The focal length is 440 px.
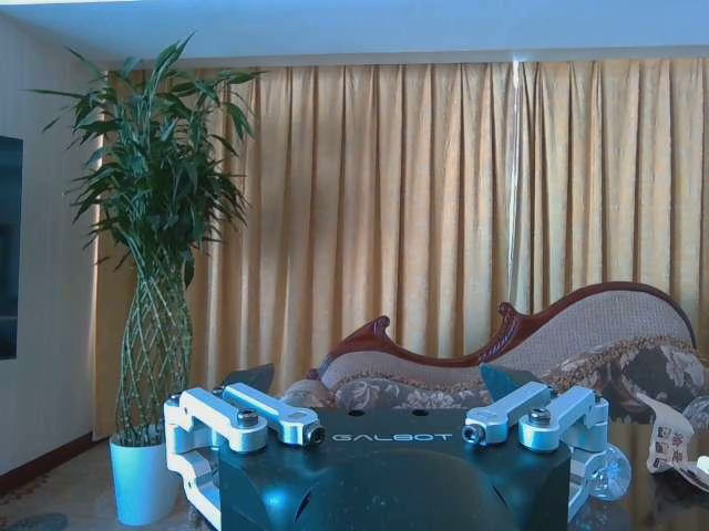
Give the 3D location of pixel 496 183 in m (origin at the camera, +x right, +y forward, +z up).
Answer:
(0.806, 2.492, 0.507)

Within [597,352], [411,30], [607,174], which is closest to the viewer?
[597,352]

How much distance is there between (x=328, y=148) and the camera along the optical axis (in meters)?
2.602

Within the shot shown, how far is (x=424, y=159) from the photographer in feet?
8.307

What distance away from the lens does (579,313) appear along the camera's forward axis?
1.909m

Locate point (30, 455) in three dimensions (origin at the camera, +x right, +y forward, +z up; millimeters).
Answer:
(-1683, 2236, -952)

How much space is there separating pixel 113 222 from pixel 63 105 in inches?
41.58

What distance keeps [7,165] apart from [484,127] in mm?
2345

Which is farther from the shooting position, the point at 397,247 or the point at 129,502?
the point at 397,247

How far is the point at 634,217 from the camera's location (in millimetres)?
2455

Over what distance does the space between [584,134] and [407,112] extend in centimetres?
102.8

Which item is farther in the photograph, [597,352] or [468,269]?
[468,269]

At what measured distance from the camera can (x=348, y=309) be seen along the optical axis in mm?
2583

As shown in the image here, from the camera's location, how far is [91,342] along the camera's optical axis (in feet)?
8.692

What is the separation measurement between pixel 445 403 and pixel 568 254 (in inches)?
52.53

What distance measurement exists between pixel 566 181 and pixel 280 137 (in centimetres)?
169.6

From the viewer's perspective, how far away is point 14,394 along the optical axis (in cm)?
214.2

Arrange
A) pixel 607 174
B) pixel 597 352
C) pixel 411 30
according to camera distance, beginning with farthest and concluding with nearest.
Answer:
pixel 607 174 > pixel 411 30 > pixel 597 352

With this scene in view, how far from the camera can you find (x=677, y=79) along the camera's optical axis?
2448mm

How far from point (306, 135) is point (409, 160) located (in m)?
0.636

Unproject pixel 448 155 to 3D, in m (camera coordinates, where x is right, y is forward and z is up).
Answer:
(0.535, 2.533, 0.676)

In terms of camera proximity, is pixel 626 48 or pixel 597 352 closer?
pixel 597 352

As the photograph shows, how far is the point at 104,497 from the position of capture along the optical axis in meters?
2.057
